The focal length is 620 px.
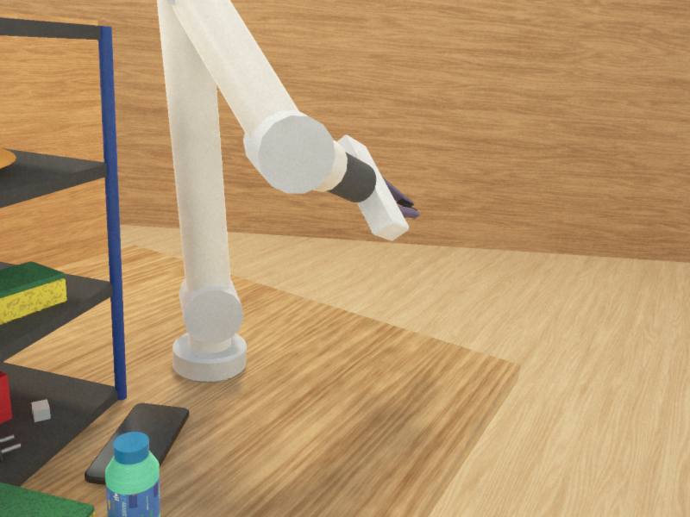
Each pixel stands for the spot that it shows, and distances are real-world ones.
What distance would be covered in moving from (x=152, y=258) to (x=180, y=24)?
66.0 centimetres

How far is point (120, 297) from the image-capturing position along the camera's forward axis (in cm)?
72.7

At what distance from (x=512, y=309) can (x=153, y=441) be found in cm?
228.9

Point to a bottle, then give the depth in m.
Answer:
(133, 478), 0.537 m

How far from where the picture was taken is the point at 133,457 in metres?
0.537

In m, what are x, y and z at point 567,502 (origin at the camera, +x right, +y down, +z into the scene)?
(0.568, 0.626, 1.578)

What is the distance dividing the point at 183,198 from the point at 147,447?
324 mm

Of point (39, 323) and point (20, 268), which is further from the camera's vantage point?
point (20, 268)

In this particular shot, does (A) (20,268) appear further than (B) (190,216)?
No

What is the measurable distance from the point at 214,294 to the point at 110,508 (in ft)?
0.991

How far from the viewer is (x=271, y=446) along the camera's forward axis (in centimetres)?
70.6

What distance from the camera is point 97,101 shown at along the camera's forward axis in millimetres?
1274

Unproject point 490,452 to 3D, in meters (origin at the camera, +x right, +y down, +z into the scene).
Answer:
(0.413, 0.552, 1.751)

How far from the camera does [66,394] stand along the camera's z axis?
74.9 centimetres

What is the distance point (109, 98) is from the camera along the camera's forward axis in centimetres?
65.1

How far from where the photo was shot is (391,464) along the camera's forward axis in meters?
0.695

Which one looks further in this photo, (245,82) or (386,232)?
(386,232)

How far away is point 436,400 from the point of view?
829 mm

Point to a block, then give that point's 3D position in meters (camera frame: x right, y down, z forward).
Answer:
(40, 410), at (-0.341, 0.171, 0.691)
